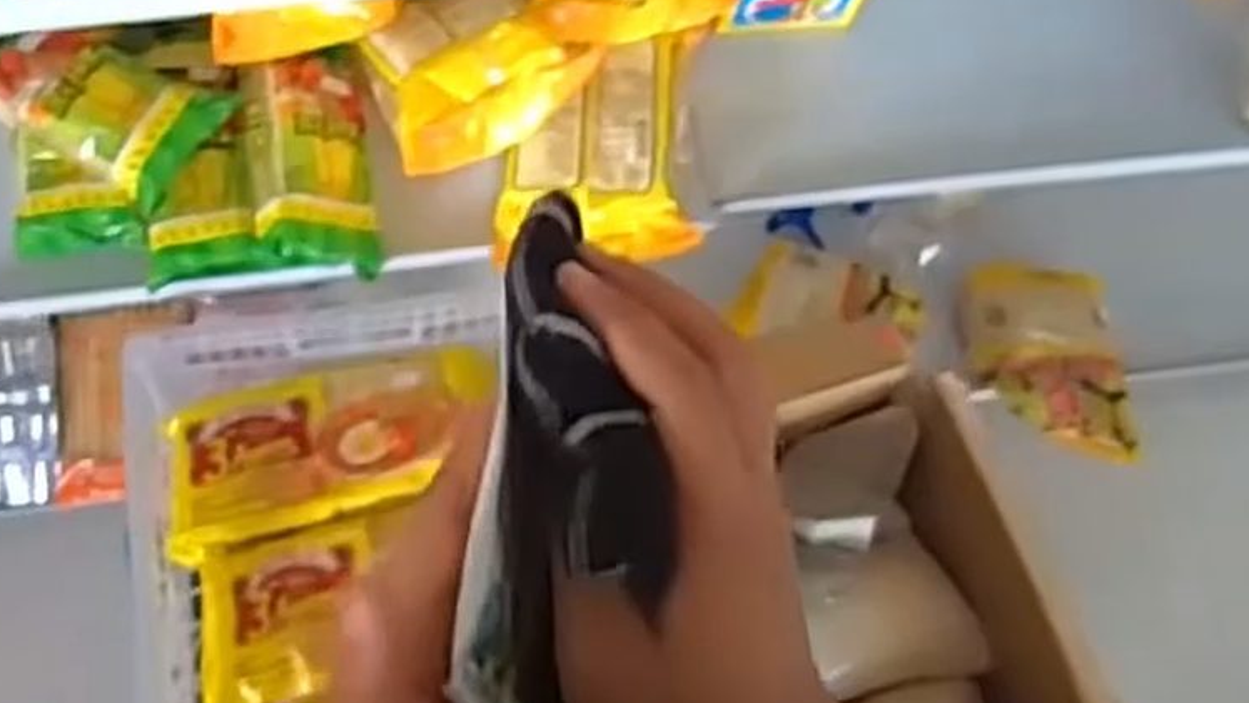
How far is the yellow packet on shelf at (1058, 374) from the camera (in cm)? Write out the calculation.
Edge pixels: (1059, 270), (1061, 445)
Physical span ≈ 17.5 cm
Span in the image = √((1061 − 1059)² + (445 − 270)²) = 175 px
Focal length ≈ 1320 px
Depth = focal length × physical span ÷ span in the image = 1320 × 17.5 ÷ 175 = 132.0 cm
